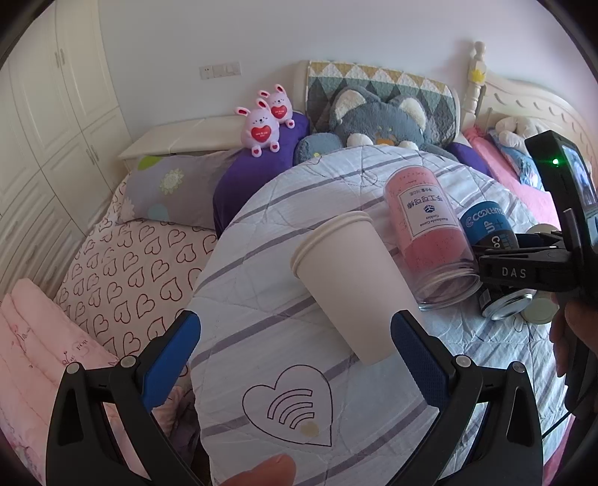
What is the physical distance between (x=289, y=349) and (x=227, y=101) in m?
1.343

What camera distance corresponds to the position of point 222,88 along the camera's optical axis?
1.021 m

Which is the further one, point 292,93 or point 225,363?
point 292,93

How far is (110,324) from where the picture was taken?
589mm

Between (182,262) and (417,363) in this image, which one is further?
(182,262)

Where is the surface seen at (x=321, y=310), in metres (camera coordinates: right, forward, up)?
(0.022, 0.179, -0.052)

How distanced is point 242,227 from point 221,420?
190mm

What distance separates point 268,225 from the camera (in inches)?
9.55

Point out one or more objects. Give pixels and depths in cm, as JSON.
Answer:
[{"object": "quilt", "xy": [261, 336], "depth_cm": 16.7}]

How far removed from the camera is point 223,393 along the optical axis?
139mm

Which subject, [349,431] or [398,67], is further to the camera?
[398,67]

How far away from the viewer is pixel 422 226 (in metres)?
0.168

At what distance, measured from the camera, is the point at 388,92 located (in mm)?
725

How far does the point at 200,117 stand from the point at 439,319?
1.524 m

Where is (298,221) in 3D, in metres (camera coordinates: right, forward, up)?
(0.005, 0.243, 0.026)

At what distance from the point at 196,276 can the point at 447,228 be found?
28.09 inches

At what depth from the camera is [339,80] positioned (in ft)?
2.461

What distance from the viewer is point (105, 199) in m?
1.272
